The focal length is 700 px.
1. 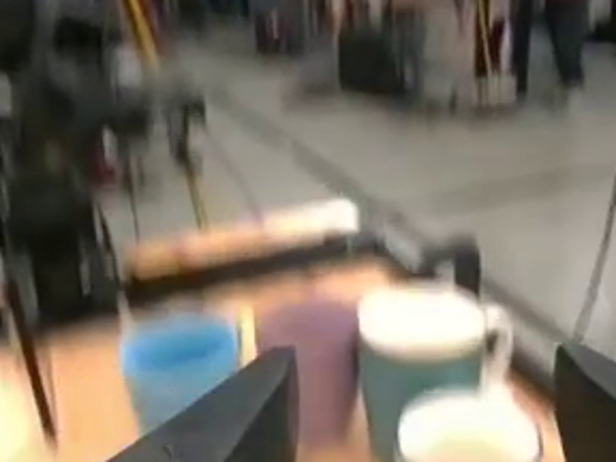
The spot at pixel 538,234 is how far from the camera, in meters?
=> Estimated at 2.90 m.
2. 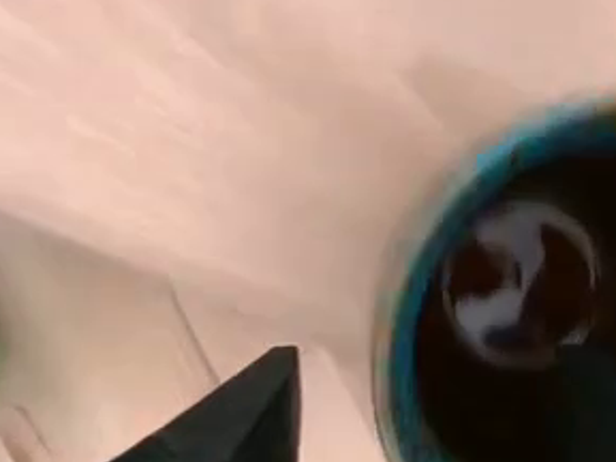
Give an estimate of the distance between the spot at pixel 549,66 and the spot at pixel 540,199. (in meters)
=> About 0.05 m, straight-line.
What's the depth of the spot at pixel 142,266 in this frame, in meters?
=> Roughly 0.25 m.
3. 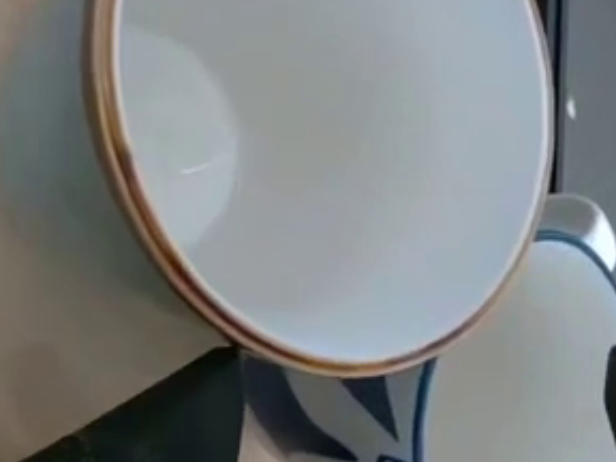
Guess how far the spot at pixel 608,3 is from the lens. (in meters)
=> 1.87 m or so.
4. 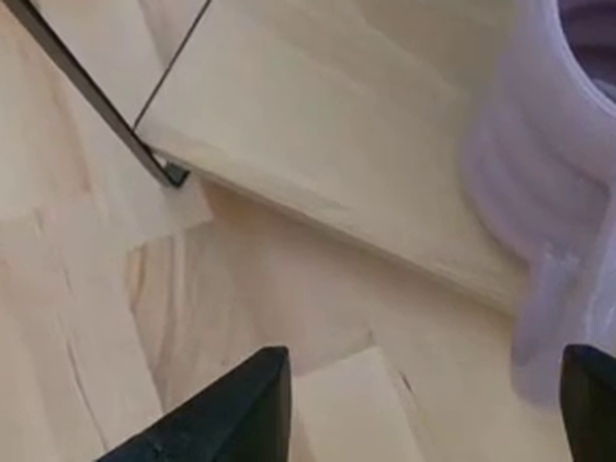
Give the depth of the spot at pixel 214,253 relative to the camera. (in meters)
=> Roughly 0.31 m from the viewpoint.
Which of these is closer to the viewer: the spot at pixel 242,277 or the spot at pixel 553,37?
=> That would be the spot at pixel 553,37.
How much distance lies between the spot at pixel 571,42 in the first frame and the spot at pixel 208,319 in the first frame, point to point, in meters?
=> About 4.62 m.
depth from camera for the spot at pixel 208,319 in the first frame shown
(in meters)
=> The spot at pixel 208,319 in the first frame shown sits about 0.58 m away.
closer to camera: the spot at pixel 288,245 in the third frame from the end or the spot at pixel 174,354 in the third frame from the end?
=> Looks like the spot at pixel 288,245 in the third frame from the end.
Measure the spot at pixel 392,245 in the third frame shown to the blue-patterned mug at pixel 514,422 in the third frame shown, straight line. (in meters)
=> Looks like 0.07 m.
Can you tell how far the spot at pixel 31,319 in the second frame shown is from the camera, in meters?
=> I'd estimate 0.29 m.
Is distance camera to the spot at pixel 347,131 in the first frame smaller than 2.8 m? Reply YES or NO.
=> NO
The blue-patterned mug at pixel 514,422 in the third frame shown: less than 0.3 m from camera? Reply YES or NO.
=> YES
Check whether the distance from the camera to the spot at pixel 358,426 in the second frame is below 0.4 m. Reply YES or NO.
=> YES
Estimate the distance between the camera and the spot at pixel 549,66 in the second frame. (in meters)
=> About 0.23 m from the camera.
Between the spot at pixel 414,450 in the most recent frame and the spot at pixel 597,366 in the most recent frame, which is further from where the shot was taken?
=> The spot at pixel 414,450 in the most recent frame, I'd say.
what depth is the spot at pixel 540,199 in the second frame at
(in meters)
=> Roughly 0.23 m from the viewpoint.
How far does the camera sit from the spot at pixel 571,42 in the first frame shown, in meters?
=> About 4.58 m from the camera.
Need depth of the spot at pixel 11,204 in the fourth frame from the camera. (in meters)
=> Roughly 0.33 m.
